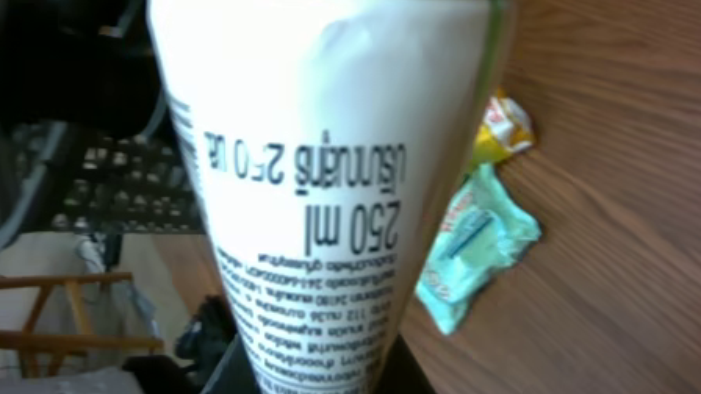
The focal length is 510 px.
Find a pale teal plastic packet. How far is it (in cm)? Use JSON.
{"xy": [487, 233], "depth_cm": 41.6}
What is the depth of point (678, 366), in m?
0.333
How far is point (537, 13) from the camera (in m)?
0.473
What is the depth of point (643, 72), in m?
0.397
